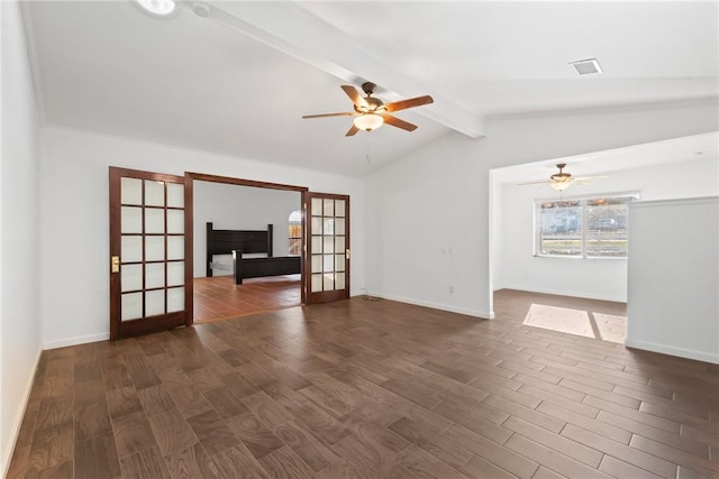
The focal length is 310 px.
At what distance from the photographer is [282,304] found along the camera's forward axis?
591 cm

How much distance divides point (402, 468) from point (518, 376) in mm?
1679

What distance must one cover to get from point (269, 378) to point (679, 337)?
170 inches

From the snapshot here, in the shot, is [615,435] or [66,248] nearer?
[615,435]

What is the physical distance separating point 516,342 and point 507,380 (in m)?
1.16

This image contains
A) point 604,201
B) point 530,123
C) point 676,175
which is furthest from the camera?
point 604,201

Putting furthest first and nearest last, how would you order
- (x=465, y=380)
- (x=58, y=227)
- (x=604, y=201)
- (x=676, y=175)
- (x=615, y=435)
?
1. (x=604, y=201)
2. (x=676, y=175)
3. (x=58, y=227)
4. (x=465, y=380)
5. (x=615, y=435)

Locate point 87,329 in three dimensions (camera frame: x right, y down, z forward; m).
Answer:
(-3.28, 1.08, 3.76)

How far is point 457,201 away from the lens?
5.26m

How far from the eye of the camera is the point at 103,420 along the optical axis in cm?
220

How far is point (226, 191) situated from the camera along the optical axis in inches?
392

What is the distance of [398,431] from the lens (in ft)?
6.78

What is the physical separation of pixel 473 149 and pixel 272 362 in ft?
13.9

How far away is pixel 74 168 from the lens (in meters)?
3.69

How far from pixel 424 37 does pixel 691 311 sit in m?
3.94

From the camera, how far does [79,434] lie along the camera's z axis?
2.03 meters

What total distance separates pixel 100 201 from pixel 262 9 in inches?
124

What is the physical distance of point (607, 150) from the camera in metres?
3.81

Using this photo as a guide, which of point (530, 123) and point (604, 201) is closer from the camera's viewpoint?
point (530, 123)

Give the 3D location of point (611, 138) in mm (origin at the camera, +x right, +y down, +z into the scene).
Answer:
(3024, -1212, 3750)

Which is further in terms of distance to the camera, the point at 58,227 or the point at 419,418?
the point at 58,227

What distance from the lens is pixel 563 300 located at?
6230 millimetres

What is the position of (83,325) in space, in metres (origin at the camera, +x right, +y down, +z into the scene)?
(-3.30, 1.03, 3.74)
